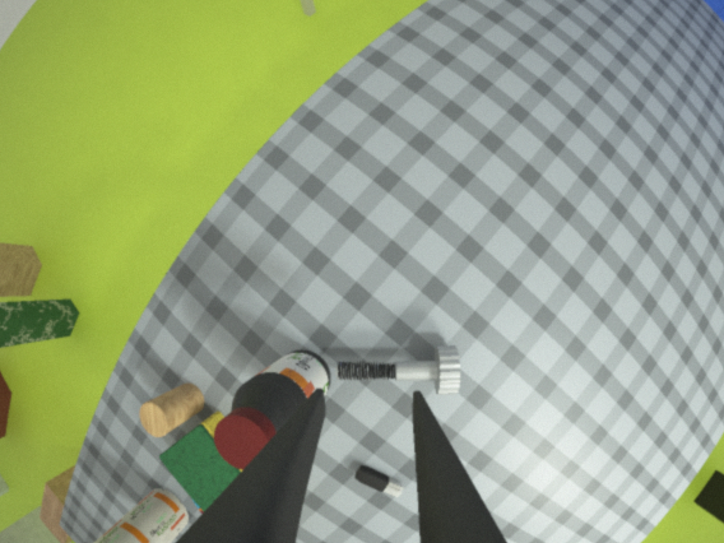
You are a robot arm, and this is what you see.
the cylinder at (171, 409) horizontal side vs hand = left
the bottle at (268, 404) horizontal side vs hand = left
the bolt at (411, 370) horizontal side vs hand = right
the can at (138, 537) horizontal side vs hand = left
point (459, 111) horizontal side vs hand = right
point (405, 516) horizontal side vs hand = right
